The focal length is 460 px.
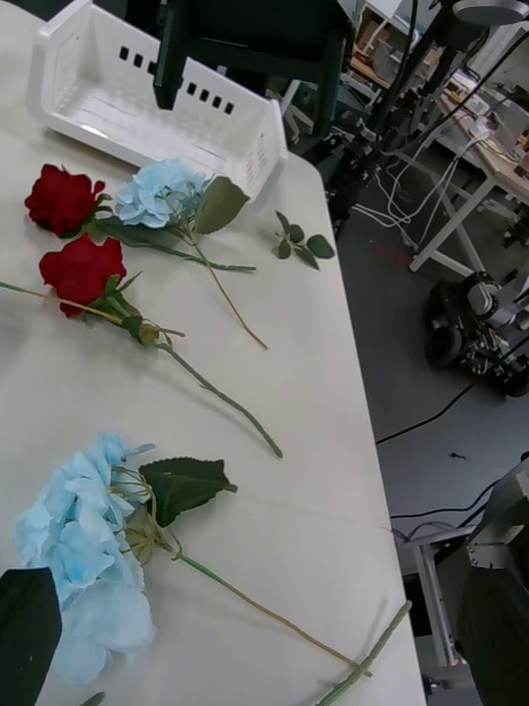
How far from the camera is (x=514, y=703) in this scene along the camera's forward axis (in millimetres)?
86

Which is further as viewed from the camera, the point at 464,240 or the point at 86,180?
the point at 464,240

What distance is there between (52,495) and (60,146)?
1.817ft

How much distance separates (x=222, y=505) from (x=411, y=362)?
6.383ft

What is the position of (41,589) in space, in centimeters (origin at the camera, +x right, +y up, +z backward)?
(-4.7, -5.0, -9.4)

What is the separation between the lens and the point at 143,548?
32.7 centimetres

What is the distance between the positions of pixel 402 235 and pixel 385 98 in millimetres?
2243

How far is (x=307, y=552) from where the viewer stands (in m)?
0.42

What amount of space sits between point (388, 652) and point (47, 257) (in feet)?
1.59

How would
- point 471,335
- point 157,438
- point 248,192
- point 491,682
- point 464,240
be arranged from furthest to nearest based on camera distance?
point 464,240 > point 471,335 > point 248,192 > point 157,438 > point 491,682

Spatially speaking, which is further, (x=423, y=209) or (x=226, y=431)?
(x=423, y=209)

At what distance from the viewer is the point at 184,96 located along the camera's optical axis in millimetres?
838

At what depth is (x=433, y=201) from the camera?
12.153 feet

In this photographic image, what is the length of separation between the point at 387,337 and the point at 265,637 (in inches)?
78.74

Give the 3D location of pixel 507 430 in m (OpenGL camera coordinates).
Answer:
(1.193, -0.381, -2.215)

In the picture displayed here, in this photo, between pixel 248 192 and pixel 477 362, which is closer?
pixel 248 192

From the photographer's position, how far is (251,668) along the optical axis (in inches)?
13.28

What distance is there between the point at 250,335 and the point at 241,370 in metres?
0.06

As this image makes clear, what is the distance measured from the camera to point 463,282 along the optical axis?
100.32 inches

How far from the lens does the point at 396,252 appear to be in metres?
2.95

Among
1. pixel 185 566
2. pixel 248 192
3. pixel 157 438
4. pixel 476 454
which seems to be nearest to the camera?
pixel 185 566

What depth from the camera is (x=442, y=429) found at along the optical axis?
6.470ft

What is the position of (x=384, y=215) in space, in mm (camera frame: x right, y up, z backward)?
(854, 983, -3245)
